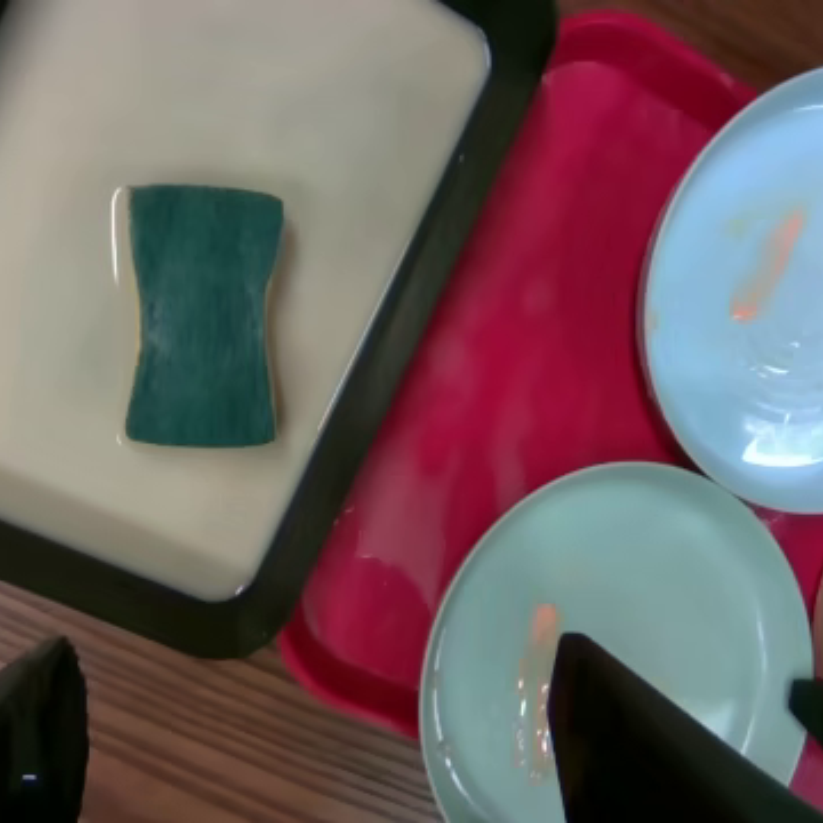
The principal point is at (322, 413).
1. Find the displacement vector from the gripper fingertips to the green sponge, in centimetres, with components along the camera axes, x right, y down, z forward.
(-3.8, -9.6, 15.7)
